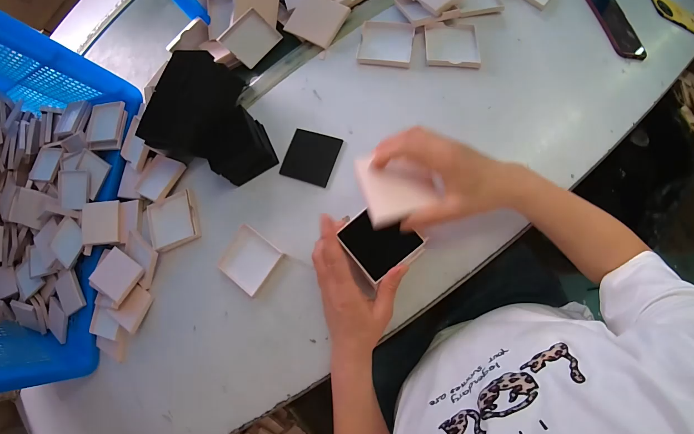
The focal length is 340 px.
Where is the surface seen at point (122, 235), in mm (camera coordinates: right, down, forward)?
(-389, 19, 505)

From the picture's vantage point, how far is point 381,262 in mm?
388

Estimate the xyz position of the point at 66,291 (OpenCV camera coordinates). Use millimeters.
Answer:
(-536, 121, 482)

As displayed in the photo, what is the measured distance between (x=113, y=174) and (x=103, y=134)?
0.273ft

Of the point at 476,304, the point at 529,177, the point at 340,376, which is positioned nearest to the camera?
the point at 529,177

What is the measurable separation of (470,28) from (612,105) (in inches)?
10.14

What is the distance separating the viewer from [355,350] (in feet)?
1.225

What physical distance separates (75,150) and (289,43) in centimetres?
45.8

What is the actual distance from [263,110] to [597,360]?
1.714ft

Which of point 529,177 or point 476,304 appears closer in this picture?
point 529,177

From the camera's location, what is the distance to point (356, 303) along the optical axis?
371 millimetres

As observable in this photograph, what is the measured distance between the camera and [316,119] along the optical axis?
48.3 centimetres

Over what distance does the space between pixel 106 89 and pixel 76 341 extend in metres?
0.495

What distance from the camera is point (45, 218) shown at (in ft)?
1.574

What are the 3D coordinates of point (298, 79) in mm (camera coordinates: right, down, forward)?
(-72, -217, 502)

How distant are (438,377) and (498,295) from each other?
21.9 centimetres

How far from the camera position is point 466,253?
429 mm

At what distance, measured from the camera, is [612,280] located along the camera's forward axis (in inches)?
11.69

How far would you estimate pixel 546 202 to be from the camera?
32.4 cm

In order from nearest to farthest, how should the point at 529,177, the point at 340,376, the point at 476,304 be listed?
the point at 529,177 → the point at 340,376 → the point at 476,304

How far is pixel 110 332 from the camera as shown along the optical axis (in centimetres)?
46.4
